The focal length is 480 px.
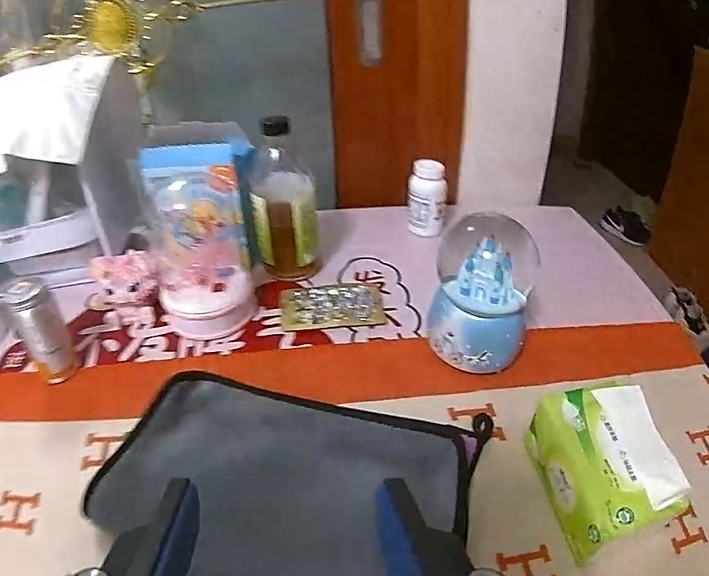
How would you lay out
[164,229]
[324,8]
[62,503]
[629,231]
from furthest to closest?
[629,231] > [324,8] > [164,229] > [62,503]

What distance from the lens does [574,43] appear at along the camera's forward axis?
273.5cm

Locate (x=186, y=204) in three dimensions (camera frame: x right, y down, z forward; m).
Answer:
(-0.186, -0.099, 0.514)

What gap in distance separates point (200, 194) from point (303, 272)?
156 millimetres

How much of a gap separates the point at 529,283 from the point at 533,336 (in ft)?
0.37

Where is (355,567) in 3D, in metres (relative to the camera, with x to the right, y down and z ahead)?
(0.006, 0.197, 0.299)

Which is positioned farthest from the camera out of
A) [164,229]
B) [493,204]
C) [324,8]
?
[493,204]

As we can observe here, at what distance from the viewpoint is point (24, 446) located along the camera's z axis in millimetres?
378

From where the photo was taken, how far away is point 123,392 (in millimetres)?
442

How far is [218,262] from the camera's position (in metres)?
0.50

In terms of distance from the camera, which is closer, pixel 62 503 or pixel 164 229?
pixel 62 503

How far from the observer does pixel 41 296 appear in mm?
407

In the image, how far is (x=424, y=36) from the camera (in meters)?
0.61

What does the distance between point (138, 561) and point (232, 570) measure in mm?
259

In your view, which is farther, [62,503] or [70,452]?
[70,452]

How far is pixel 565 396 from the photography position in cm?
36.7

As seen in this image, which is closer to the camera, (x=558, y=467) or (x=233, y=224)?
(x=558, y=467)

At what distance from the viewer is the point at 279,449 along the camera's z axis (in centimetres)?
38.5

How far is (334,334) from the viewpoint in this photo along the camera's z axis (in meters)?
0.52

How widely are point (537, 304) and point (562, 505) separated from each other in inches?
11.25

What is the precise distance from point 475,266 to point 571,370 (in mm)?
166

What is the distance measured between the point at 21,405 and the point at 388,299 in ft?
1.45

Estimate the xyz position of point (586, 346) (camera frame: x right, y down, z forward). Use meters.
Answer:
(0.274, 0.057, 0.510)
